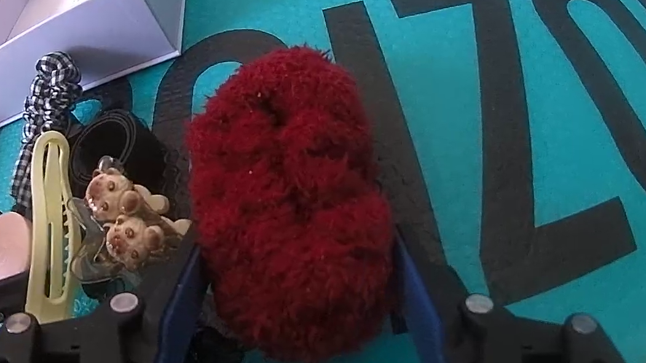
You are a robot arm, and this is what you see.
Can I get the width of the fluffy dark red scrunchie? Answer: 2.1 inches.
